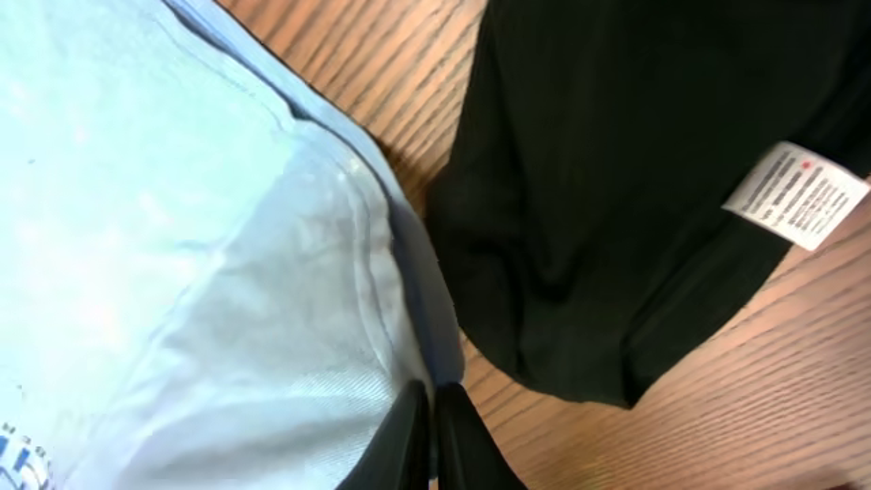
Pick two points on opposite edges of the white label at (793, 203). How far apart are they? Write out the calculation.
Physical size ≈ 2.8 cm
Edges: (778, 235), (819, 154)
Size in the image = √((819 - 778)² + (235 - 154)²) = 91 px
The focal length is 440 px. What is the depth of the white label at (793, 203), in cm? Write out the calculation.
Depth = focal length × physical size / size in the image = 440 × 2.8 / 91 = 13.5 cm
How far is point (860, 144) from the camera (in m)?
0.138
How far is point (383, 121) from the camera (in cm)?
17.6
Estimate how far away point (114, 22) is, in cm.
17.7
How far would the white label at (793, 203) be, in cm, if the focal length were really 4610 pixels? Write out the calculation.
Depth = focal length × physical size / size in the image = 4610 × 2.8 / 91 = 141.8 cm
